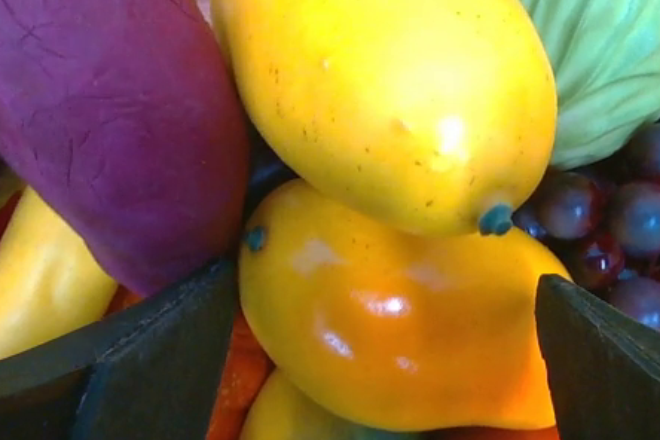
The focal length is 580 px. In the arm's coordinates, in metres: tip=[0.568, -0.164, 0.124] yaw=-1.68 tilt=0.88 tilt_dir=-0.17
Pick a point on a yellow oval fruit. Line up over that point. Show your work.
Yellow oval fruit: at (394, 76)
Spot straight below the gripper: (382, 279)
Offset right in the image: about -0.001 m
Offset up in the image: about 0.041 m
Image right, in the arm's axes = (cos(yaw), sin(yaw)) = (cos(-1.68), sin(-1.68)) = (-0.109, -0.994)
Image up, in the arm's axes = (-sin(yaw), cos(yaw)) = (0.994, -0.109)
Move = offset right * image right + offset up * image up = -0.001 * (-0.109, -0.994) + 0.041 * (0.994, -0.109) = (0.041, -0.003) m
New position = tip + move = (0.568, -0.164) + (0.041, -0.003) = (0.609, -0.167) m
Distance to move = sqrt(0.041^2 + (-0.003)^2) = 0.041 m
Lined up already (within 0.02 m)? 0.041 >= 0.02, so no
